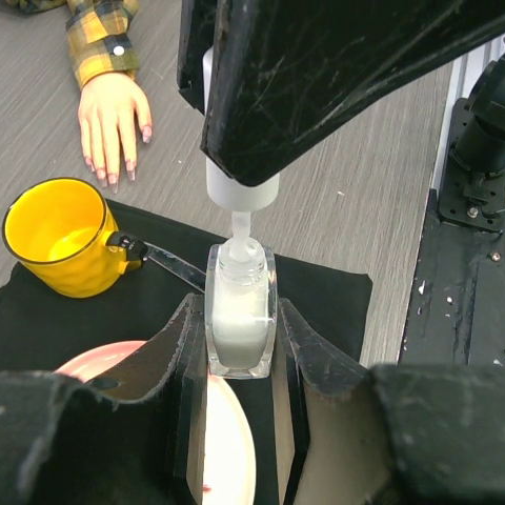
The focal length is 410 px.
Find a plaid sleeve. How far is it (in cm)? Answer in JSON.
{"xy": [102, 49], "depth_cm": 52.4}
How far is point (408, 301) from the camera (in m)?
0.408
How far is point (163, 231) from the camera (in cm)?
43.9
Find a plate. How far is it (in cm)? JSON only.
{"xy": [228, 451], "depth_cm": 33.1}
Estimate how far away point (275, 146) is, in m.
0.070
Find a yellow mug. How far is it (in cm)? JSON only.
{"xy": [62, 234], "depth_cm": 41.9}
